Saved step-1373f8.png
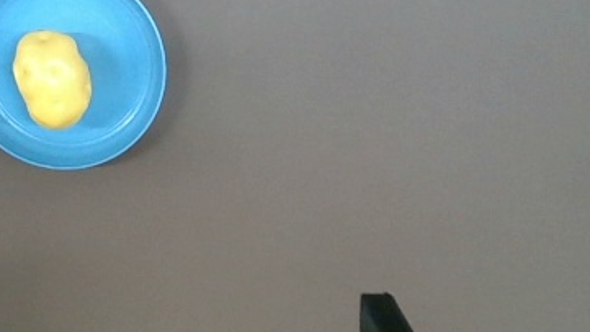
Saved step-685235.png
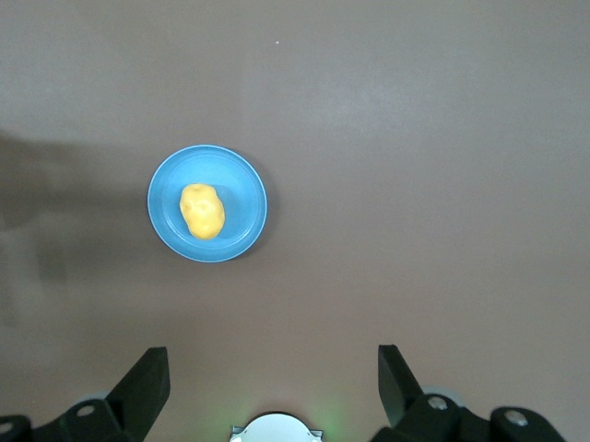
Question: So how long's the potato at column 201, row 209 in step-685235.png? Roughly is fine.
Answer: That's around 9 centimeters.

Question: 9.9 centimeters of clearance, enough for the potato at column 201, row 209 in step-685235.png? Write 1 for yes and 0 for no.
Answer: 1

